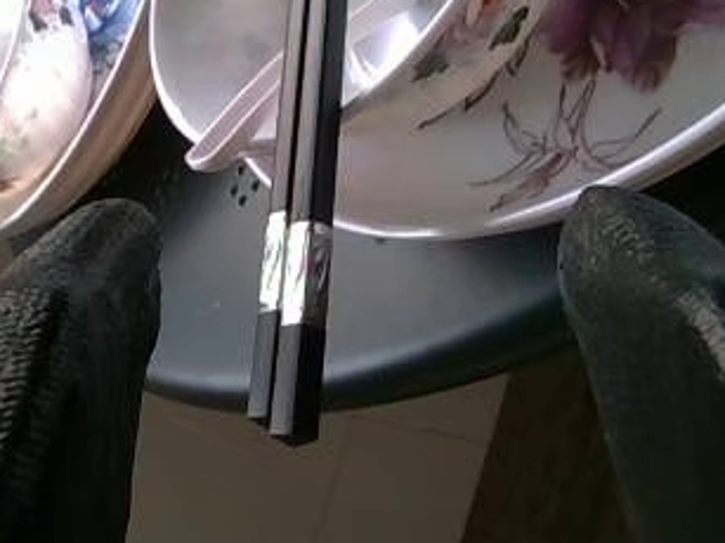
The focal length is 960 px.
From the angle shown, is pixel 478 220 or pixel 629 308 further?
pixel 478 220

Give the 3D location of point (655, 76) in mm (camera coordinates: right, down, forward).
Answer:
(60, -41, 201)

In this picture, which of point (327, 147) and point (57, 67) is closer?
point (327, 147)

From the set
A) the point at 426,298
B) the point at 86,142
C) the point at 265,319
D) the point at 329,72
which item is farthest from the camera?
the point at 86,142

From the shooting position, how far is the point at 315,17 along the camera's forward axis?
0.668 feet

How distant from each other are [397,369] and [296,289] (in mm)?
75

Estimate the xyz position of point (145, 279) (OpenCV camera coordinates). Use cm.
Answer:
(-2.2, 0.1, 9.5)

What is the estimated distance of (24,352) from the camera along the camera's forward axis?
67 mm

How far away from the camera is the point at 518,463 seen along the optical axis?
0.979 meters

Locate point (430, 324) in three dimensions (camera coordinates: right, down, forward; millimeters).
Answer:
(16, 12, 238)

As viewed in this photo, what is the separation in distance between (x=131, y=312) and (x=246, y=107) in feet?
0.478

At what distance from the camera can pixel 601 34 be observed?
215 mm

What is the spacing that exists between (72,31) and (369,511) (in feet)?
2.073

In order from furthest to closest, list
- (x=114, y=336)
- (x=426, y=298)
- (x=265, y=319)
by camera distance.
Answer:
(x=426, y=298) → (x=265, y=319) → (x=114, y=336)

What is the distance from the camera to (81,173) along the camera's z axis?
0.359 meters

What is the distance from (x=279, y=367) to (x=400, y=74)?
68mm

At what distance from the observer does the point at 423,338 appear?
0.779 feet

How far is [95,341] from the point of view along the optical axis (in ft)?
0.241

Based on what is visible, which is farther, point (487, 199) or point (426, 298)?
point (426, 298)

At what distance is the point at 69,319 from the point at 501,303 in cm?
16.2

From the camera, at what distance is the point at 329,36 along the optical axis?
20.4 cm

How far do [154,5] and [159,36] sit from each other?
1.0 centimetres

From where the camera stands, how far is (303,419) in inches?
6.35
